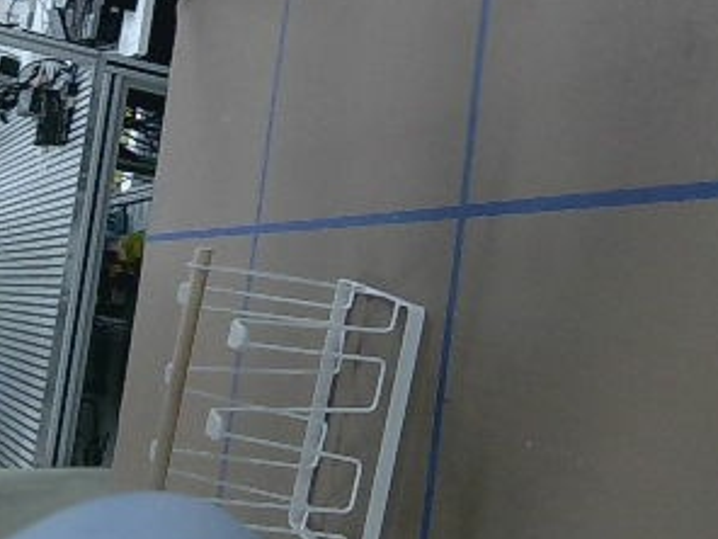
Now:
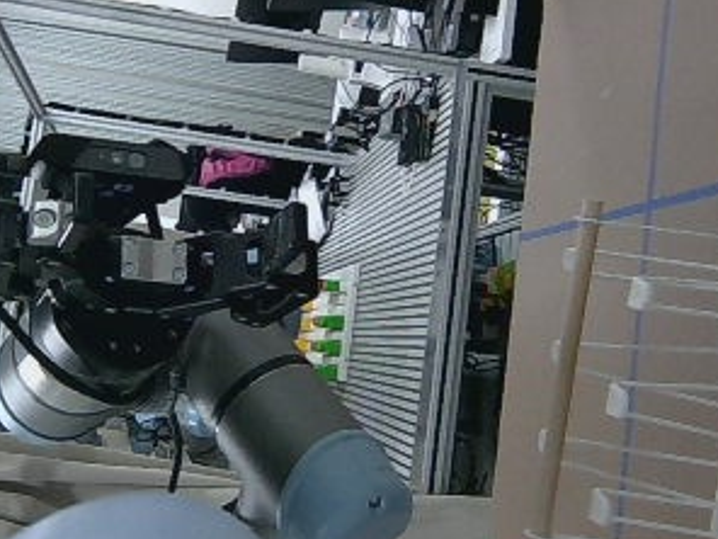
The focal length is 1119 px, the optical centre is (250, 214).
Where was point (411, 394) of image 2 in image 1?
[40, 364]
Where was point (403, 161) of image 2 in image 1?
[40, 142]
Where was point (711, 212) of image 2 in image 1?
[304, 243]
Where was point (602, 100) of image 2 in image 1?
[223, 124]
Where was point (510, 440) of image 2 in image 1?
[128, 426]
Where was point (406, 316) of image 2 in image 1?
[38, 294]
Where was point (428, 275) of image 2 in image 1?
[60, 256]
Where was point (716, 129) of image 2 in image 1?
[312, 172]
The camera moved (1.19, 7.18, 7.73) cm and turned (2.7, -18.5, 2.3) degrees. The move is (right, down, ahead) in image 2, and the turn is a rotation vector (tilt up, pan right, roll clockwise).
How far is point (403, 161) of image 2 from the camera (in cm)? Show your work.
Match in image 1: (40, 142)
Lens distortion: small
Corrected for the turn = (40, 142) rotated by (-2.7, 18.5, -2.3) degrees = (403, 197)
Shift in y = 197 - 161 = 36 px
Pixels from centre = 197 - 214 = -17 px
Depth = (focal length * move down - pixels from centre * move ahead) / shift = (1119 * 7.18 - (-17) * 7.73) / 36 = (8034.42 - (-131.41)) / 36 = 8165.83 / 36 = 226.8 cm
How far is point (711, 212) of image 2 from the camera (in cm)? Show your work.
Match in image 1: (304, 243)
Lens distortion: small
Corrected for the turn = (304, 243) rotated by (-2.7, 18.5, -2.3) degrees = (688, 290)
Shift in y = 290 - 212 = 78 px
Pixels from centre = 290 - 214 = 76 px
Depth = (focal length * move down - pixels from centre * move ahead) / shift = (1119 * 7.18 - 76 * 7.73) / 78 = (8034.42 - 587.48) / 78 = 7446.94 / 78 = 95.5 cm
